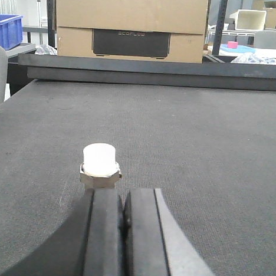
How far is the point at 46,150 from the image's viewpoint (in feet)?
1.595

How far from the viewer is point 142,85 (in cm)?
94.2

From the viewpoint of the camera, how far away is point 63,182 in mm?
405

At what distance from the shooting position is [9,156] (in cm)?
45.9

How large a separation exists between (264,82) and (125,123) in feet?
1.871

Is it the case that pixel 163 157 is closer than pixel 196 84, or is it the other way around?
pixel 163 157

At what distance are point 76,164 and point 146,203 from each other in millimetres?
369

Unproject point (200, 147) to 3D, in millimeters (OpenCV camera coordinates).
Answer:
(114, 17, 544)

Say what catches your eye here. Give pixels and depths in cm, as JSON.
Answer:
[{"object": "valve", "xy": [100, 166], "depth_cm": 28.6}, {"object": "cardboard box", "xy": [131, 26], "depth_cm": 89.1}]

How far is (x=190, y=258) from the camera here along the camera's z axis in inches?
2.93

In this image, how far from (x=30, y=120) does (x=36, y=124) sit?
0.097 feet

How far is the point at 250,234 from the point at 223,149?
225 millimetres

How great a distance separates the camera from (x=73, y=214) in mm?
91

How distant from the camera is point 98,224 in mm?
83

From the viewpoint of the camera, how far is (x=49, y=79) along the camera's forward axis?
91.8 cm

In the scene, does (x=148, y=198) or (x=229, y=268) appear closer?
(x=148, y=198)

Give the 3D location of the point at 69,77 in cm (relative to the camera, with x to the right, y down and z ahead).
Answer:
(-22.1, -19.4, 92.1)

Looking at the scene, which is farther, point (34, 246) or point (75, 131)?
point (75, 131)
